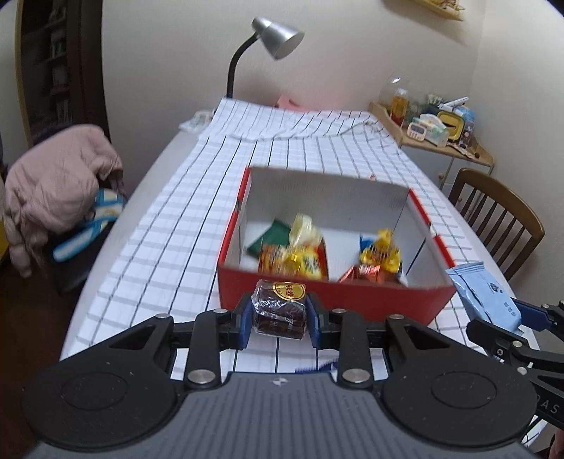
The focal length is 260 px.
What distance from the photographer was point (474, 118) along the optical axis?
3.311ft

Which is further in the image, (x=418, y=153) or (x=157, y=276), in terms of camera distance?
(x=418, y=153)

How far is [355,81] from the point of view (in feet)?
3.29

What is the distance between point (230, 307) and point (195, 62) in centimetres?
105.3

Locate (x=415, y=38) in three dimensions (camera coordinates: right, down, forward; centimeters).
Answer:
(62.8, -90.8, 84.6)

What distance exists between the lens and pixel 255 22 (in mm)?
669

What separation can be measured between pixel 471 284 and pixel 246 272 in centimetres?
19.5

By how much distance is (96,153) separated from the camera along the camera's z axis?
838mm

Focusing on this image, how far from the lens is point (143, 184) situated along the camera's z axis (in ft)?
1.73

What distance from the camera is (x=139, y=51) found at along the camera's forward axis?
2.670 feet

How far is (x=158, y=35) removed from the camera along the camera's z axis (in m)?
0.79

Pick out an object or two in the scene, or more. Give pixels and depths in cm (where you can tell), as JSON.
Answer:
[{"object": "green packet", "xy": [270, 238]}, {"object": "brown cake", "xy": [278, 313], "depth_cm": 14.0}, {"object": "red box", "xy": [330, 299], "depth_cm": 26.0}]

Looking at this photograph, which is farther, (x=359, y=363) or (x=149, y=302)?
(x=149, y=302)

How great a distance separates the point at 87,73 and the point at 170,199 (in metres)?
2.45

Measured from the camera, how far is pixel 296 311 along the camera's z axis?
141mm

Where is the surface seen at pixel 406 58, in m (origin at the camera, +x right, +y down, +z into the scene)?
(0.586, -0.818, 0.914)

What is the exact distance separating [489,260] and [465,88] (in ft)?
3.69

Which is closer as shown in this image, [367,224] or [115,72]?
[367,224]
